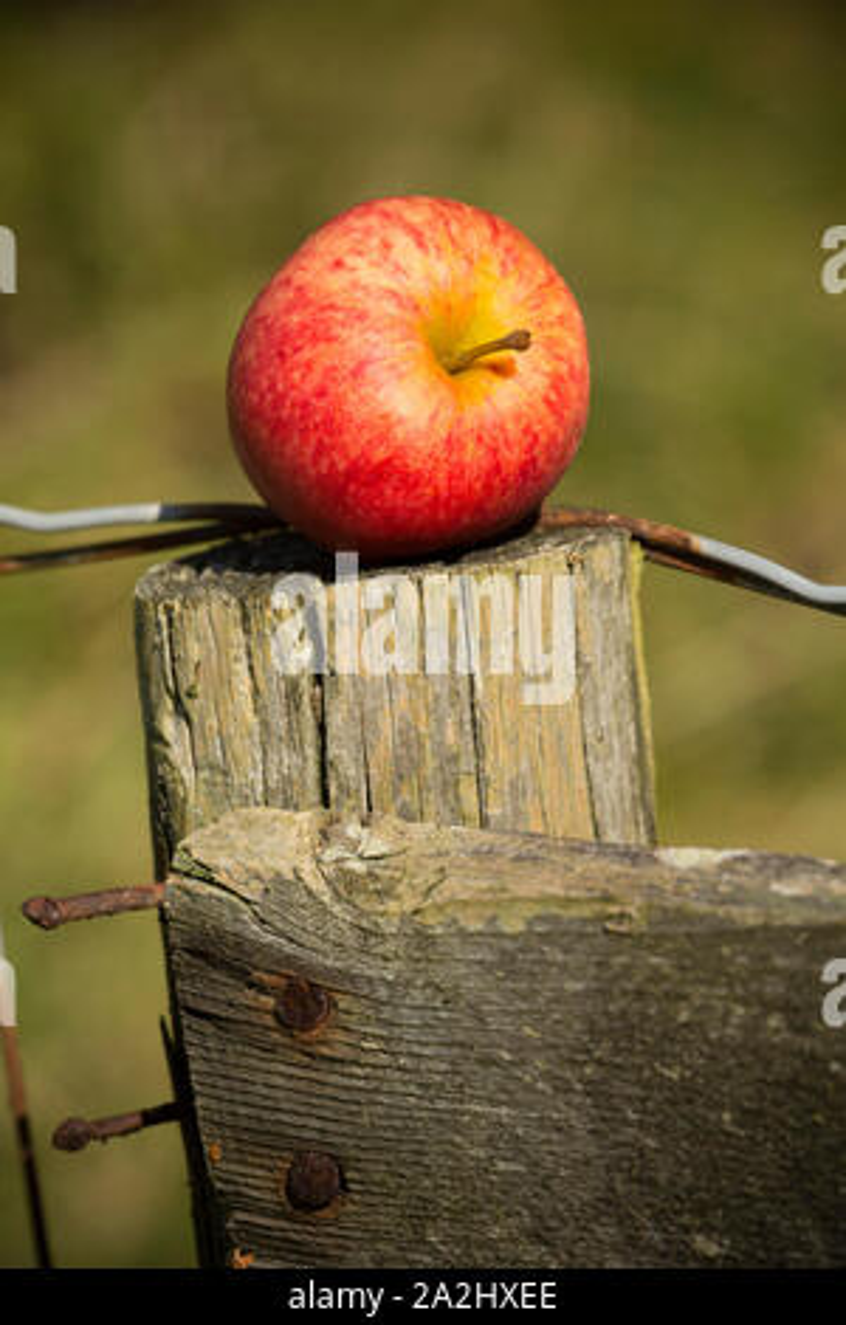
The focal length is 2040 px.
Quick one: is the wooden fence post at 401,723 under 40 mm wide? Return JSON.

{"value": false}

The red apple at 410,379 width? Give it in mm. A rough figure will do. Return JSON.

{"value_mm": 72}

Do you know how wide the rusty nail at 91,906 is? Give it in mm. A rough figure will do. Return JSON.

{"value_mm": 5}

I need the actual distance from the wooden fence post at 401,723 to the red apple at 410,379, not the on-screen one. Give it in mm. A rough figure will do. Return JSON.

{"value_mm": 70}

